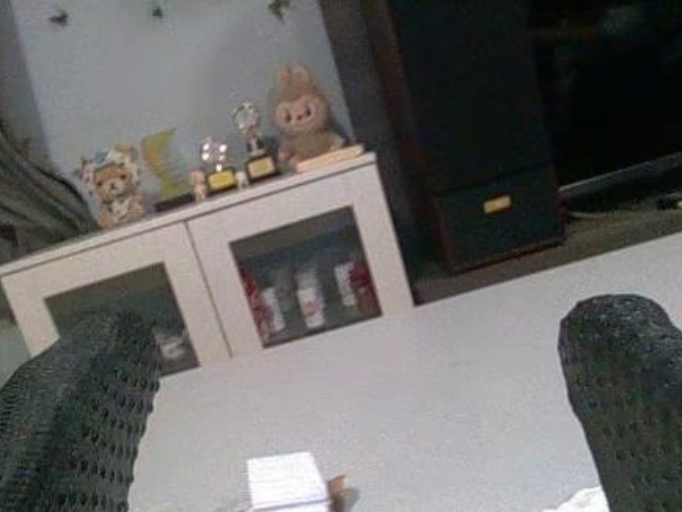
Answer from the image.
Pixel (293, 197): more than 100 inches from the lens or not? No
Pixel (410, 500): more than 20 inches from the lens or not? No
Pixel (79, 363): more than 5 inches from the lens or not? No
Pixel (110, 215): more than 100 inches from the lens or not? No
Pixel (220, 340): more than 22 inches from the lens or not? Yes
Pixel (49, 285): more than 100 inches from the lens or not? No
